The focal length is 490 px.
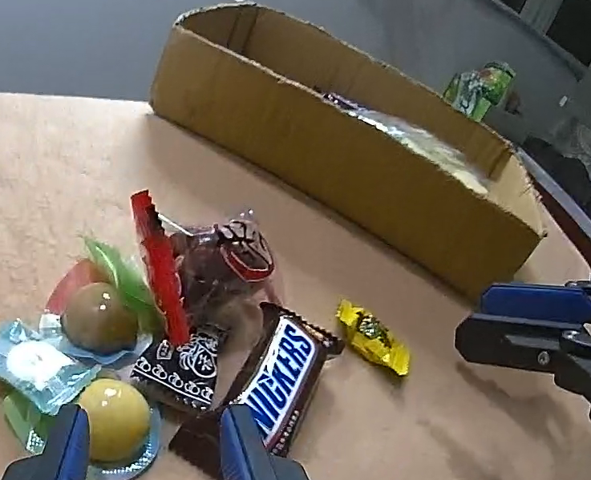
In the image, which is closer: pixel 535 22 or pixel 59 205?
pixel 59 205

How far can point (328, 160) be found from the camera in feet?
0.922

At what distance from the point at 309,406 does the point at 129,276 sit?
8.7 cm

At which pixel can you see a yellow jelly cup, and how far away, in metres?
(115, 421), 0.130 metres

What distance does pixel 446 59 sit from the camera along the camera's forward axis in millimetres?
929

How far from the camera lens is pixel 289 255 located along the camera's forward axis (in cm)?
25.2

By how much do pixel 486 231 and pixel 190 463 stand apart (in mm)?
206

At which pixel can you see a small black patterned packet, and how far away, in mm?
(185, 366), 161 mm

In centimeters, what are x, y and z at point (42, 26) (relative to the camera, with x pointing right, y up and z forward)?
(-32.4, 30.6, 57.0)

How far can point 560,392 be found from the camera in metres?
0.290

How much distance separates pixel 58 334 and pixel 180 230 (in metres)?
0.057

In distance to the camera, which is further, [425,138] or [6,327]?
[425,138]

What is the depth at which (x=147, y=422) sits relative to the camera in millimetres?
137

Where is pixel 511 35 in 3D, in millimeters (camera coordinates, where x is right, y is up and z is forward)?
(497, 441, 944)

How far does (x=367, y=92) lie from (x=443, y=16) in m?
0.578

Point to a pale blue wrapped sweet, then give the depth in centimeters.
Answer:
[29, 362], 13.4 centimeters

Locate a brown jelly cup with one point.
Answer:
[97,314]

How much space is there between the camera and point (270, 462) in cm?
9.2

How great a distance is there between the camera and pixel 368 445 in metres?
0.188

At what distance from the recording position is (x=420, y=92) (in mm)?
405
